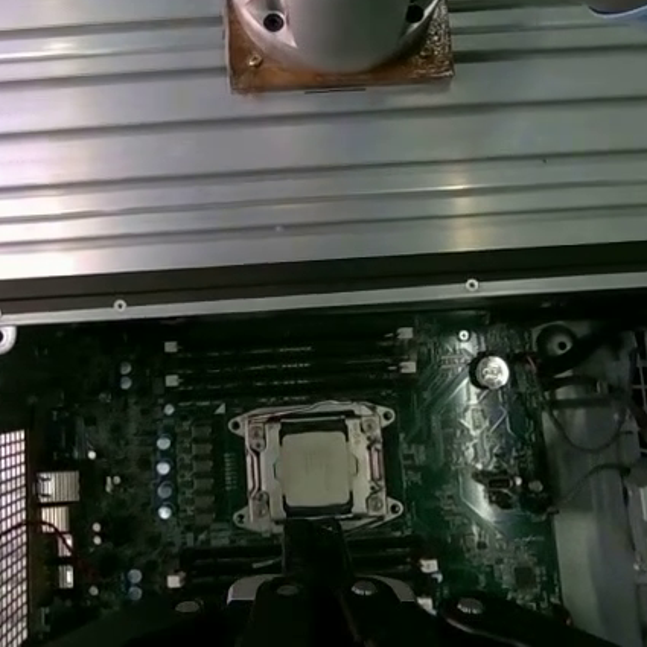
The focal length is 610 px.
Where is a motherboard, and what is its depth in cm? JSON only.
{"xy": [188, 434], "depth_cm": 37.3}
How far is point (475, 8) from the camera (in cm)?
43.8
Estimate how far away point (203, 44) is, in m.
0.438
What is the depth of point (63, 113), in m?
0.432
